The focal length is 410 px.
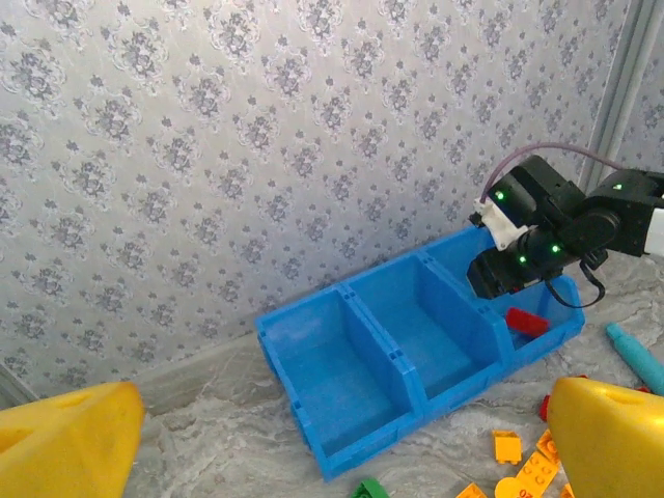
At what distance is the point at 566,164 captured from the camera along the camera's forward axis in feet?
2.93

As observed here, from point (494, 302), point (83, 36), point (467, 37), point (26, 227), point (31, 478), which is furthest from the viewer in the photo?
point (494, 302)

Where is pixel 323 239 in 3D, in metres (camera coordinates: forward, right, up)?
(0.738, -0.025, 0.019)

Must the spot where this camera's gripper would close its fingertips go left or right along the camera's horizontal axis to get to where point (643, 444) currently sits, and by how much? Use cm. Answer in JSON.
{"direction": "right", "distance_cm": 4.8}

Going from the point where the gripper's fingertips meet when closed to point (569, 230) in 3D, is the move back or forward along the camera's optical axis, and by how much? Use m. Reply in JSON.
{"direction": "forward", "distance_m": 0.324}

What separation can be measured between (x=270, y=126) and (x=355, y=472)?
49.7 centimetres

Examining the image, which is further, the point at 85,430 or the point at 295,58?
the point at 295,58

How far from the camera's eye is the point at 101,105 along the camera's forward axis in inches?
19.42

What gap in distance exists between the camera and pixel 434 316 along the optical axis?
724 millimetres

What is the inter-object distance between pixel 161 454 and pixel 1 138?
18.55 inches

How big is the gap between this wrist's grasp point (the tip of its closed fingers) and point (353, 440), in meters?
0.54

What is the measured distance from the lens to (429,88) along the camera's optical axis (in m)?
0.66

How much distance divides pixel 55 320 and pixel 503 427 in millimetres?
684

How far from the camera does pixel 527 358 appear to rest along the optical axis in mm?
598

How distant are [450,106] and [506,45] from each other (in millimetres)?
131

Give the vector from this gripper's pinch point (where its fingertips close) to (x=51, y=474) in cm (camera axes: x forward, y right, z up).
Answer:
(-2.6, -4.8, -0.2)

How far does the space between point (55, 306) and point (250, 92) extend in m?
0.43

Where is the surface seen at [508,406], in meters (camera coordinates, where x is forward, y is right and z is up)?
(0.594, 0.252, -0.230)

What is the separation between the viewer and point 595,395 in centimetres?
7.7

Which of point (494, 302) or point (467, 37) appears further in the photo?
point (494, 302)

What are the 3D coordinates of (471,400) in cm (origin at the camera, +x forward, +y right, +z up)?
(60.5, 20.1, -22.6)

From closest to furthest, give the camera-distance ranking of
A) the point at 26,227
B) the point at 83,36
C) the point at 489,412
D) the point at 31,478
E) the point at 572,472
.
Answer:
1. the point at 31,478
2. the point at 572,472
3. the point at 83,36
4. the point at 26,227
5. the point at 489,412

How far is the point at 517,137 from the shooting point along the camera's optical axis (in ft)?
2.59

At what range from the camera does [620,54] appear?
769 millimetres

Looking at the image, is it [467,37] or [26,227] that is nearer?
[26,227]

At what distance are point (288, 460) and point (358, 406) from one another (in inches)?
4.96

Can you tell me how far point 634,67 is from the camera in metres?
0.77
